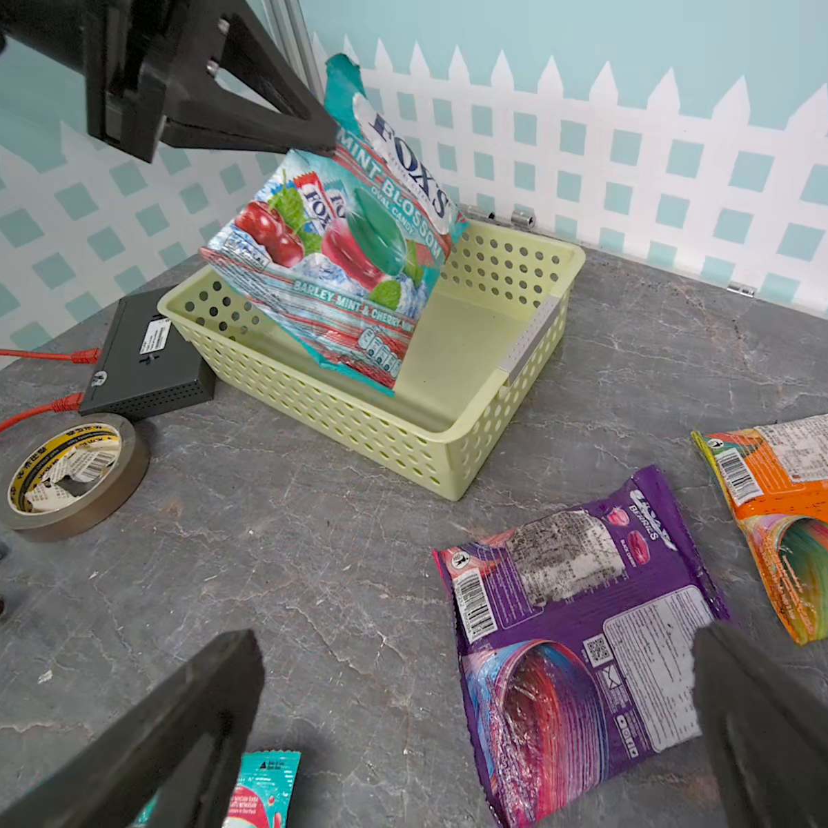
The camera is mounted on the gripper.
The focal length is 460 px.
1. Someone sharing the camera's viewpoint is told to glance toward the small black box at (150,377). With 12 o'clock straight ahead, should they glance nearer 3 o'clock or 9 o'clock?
9 o'clock
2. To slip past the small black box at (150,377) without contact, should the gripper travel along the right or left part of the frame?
right
